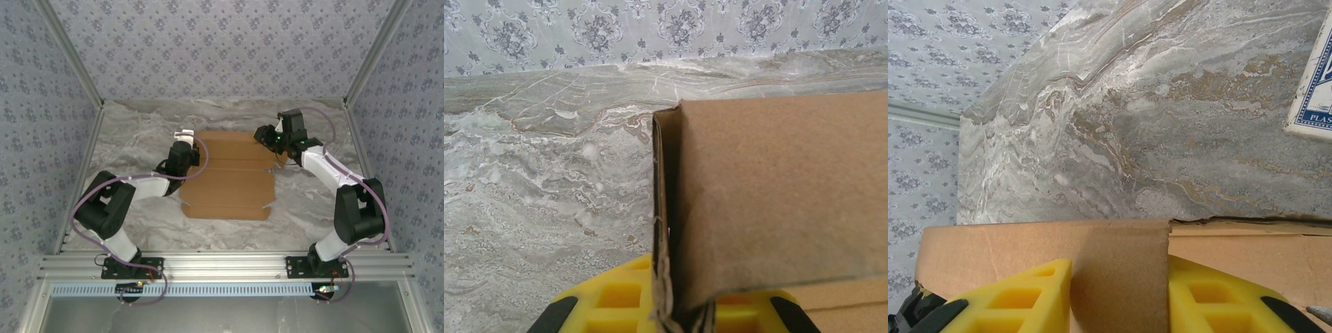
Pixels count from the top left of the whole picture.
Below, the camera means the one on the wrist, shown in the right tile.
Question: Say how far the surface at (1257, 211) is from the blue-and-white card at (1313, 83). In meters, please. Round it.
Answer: Straight line: 0.10 meters.

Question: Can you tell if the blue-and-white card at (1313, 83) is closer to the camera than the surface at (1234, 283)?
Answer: Nope.

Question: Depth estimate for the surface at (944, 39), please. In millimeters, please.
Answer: It's about 477 millimeters away.

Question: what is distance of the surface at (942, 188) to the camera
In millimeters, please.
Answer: I'd say 713 millimeters.

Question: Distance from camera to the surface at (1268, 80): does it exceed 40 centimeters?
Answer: Nope.

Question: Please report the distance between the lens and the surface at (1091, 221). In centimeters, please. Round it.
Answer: Maybe 9 centimeters.

